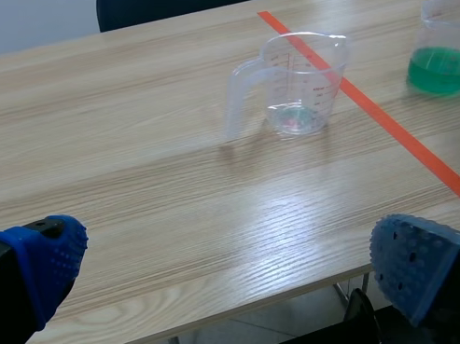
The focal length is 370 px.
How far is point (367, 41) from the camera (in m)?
0.56
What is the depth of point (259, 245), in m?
0.33
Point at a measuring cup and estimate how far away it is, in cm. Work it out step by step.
Location: (299, 109)
Opposite edges: (283, 35), (290, 133)
Apparent span = sqrt((290 - 283)**2 + (133 - 35)**2) = 98 px
True span ~ 11.0 cm
Distance from the camera = focal length * true span / apparent span = 370 * 11.0 / 98 = 41.5 cm
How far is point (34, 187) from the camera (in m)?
0.40
